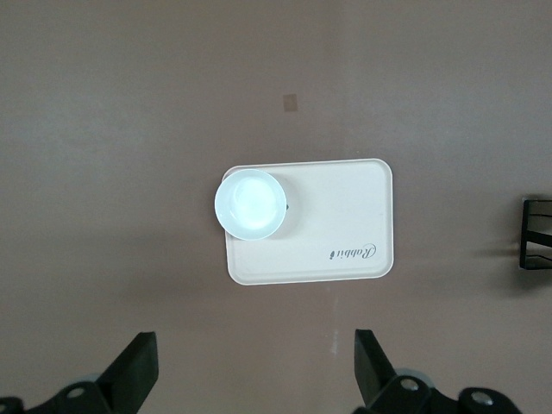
I'm wondering whether the white bowl is less wide than 4 inches. (Y/N) -> N
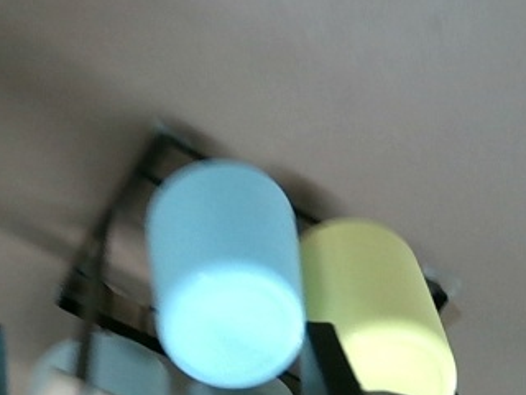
I'm wondering whether the light blue cup @ 221,226 is less wide than 1 inch. (Y/N) -> N
